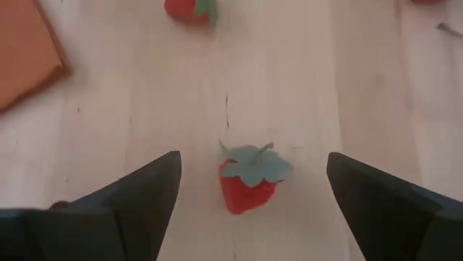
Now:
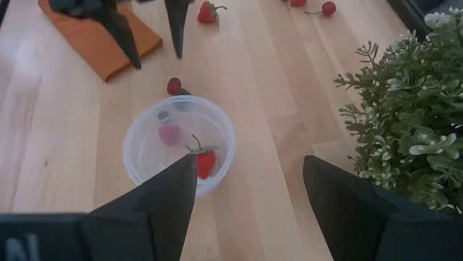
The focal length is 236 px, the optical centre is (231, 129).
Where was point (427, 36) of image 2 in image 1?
out of view
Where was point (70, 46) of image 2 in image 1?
out of view
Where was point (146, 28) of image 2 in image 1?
[36, 20]
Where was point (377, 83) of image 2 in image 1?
out of view
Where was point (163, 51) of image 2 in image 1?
[68, 93]
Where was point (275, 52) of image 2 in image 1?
[337, 145]
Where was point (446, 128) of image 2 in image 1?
out of view
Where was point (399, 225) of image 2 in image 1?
on the gripper
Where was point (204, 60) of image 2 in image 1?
[157, 139]
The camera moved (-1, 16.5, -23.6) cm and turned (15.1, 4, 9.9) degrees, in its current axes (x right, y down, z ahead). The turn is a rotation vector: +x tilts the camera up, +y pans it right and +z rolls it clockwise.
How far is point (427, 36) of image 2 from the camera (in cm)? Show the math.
Same point in image 1: out of view, so can't triangulate
Depth by eye ≈ 15.9 cm
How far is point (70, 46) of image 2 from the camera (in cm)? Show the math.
Same point in image 1: out of view, so can't triangulate
Depth by eye ≈ 39.4 cm
